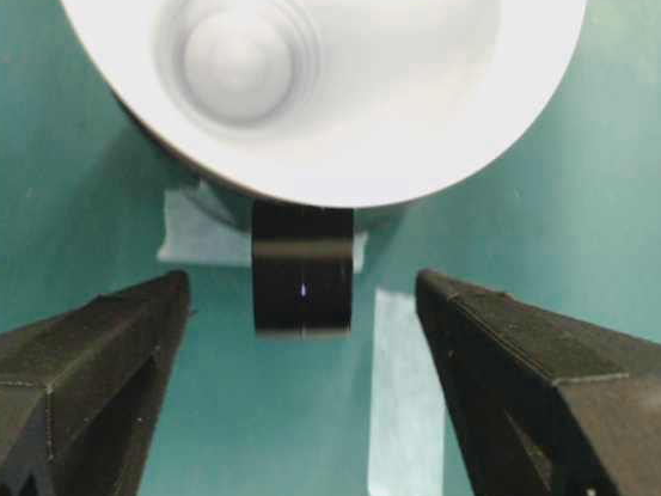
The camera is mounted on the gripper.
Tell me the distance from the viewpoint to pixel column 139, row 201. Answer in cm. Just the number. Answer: 19.0
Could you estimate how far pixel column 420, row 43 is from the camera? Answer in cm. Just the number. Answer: 14.9
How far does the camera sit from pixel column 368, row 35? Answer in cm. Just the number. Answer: 16.3
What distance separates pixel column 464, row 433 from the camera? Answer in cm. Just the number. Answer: 13.6
